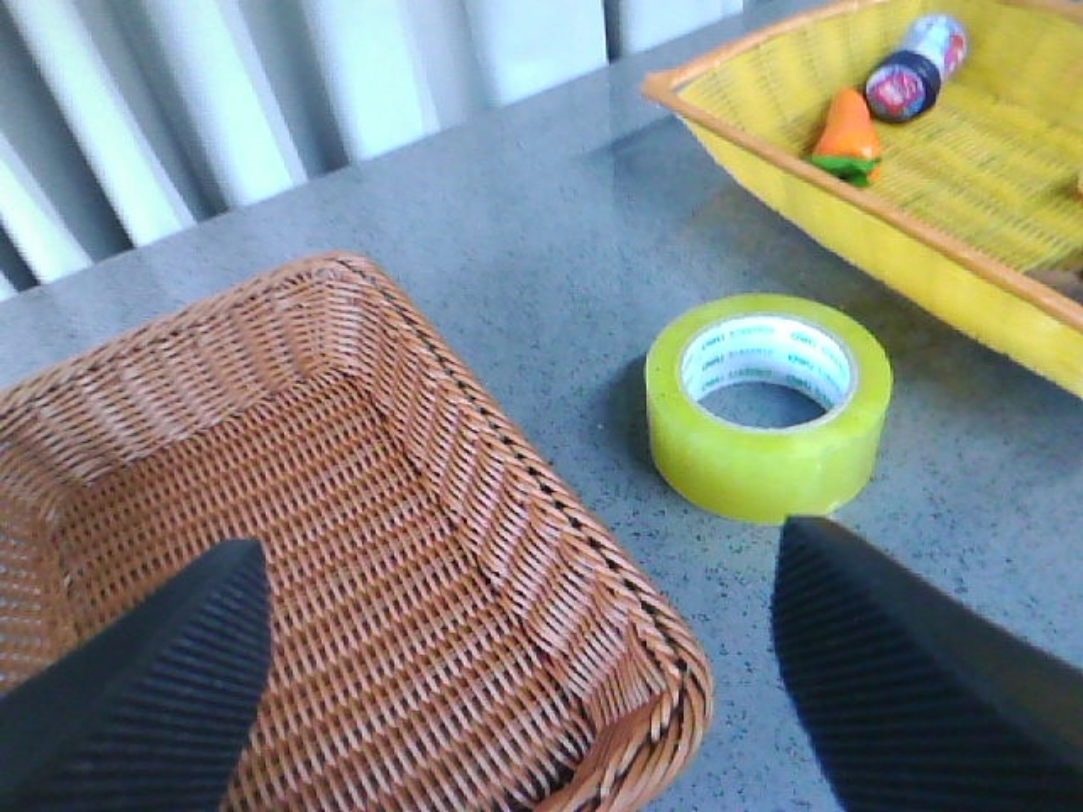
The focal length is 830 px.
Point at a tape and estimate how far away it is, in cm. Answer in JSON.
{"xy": [742, 472], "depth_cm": 36.7}
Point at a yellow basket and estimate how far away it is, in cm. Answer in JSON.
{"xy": [972, 215], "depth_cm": 50.1}
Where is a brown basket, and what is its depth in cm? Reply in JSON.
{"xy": [479, 655], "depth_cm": 34.0}
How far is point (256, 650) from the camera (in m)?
0.100
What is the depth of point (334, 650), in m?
0.353
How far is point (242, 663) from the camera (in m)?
0.095
